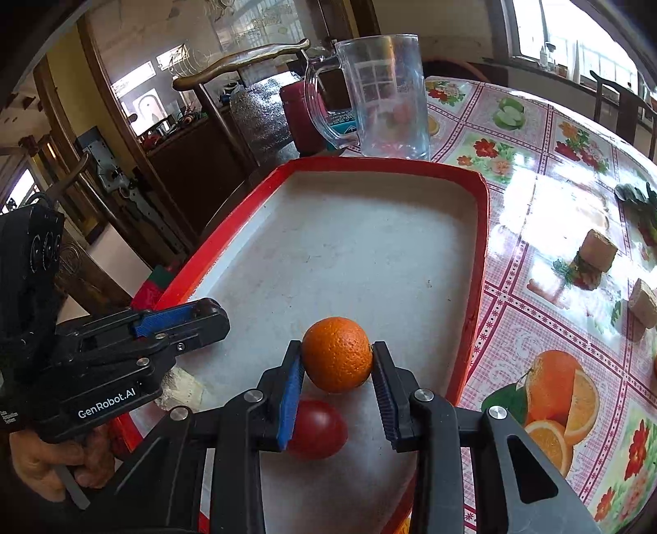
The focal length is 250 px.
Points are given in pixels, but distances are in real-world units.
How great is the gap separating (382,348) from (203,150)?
3.637ft

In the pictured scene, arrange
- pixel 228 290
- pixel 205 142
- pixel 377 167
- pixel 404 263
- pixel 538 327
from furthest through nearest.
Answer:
1. pixel 205 142
2. pixel 377 167
3. pixel 228 290
4. pixel 404 263
5. pixel 538 327

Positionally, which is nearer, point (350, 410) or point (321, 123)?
point (350, 410)

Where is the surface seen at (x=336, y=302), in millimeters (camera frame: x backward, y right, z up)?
(-164, 2, -12)

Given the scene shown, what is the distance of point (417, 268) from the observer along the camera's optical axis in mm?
163

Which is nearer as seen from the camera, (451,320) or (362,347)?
(362,347)

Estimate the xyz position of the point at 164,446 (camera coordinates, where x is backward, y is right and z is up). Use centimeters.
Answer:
(-4.9, -4.9, -4.7)

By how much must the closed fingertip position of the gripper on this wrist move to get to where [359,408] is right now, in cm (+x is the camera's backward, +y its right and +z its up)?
(1.0, 1.2, -2.9)

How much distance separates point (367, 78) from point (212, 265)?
0.222 meters

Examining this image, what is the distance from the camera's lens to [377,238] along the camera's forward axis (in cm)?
18.9

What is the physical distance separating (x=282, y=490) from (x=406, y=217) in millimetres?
208

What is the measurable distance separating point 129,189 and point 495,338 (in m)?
1.226

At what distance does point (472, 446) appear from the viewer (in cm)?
6.0

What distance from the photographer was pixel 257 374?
0.145 metres

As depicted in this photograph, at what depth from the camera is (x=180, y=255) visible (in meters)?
1.042

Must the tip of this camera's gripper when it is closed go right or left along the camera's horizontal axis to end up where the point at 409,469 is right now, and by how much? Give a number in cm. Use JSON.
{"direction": "right", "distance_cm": 3.5}

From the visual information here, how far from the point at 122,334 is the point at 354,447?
16.1 cm

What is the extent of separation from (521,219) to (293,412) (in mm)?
222

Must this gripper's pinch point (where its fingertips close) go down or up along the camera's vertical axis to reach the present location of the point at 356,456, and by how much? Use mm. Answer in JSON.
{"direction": "down", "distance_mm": 50}

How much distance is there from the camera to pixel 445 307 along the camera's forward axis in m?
0.141

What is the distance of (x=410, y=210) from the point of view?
19.9 cm

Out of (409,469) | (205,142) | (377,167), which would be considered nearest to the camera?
(409,469)

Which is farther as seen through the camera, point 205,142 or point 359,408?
point 205,142

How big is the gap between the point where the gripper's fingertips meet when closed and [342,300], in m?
0.043

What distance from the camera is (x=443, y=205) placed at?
0.191m

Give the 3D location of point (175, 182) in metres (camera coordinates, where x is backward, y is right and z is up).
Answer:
(-0.870, -0.678, 0.434)

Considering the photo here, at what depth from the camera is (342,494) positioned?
93 mm
